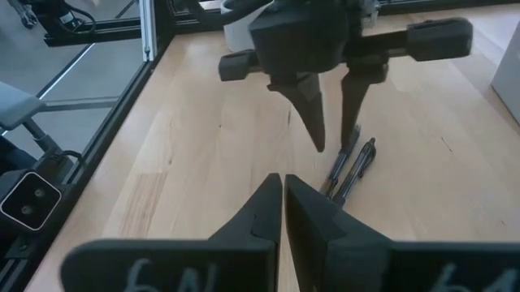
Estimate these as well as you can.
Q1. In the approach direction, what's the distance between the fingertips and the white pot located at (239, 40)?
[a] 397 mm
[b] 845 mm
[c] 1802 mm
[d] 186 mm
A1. a

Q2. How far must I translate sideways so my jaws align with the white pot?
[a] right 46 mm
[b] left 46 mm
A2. b

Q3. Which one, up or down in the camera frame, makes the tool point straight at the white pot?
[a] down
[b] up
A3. b

